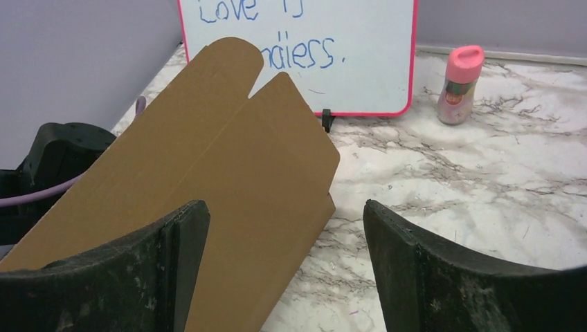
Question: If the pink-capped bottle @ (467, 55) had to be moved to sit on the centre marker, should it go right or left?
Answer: left

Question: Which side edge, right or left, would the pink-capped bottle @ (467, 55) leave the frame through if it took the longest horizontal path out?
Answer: left

